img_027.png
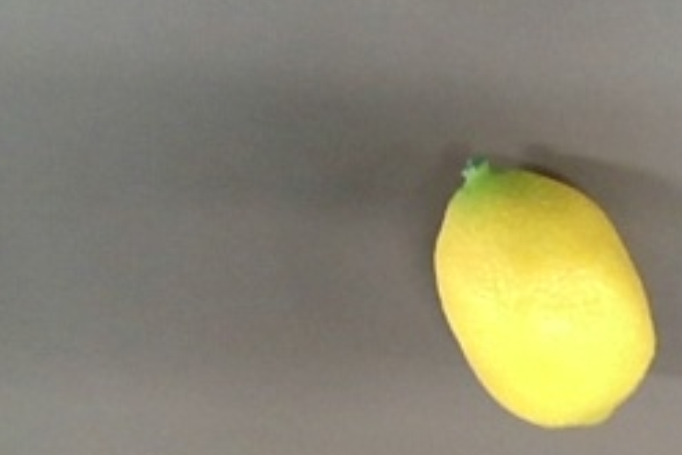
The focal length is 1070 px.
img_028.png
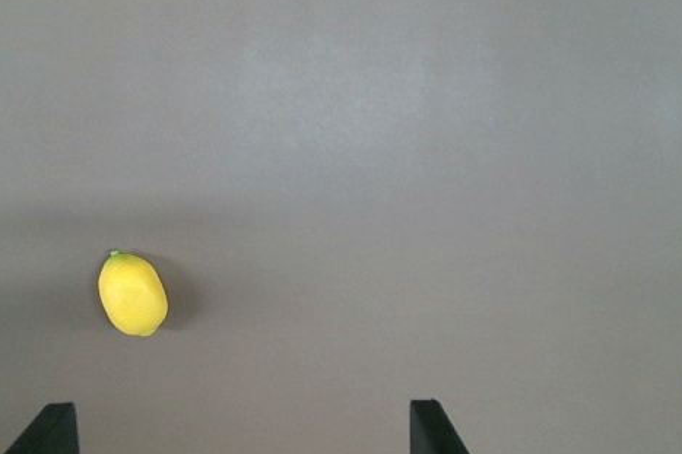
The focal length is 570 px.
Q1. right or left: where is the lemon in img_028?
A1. left

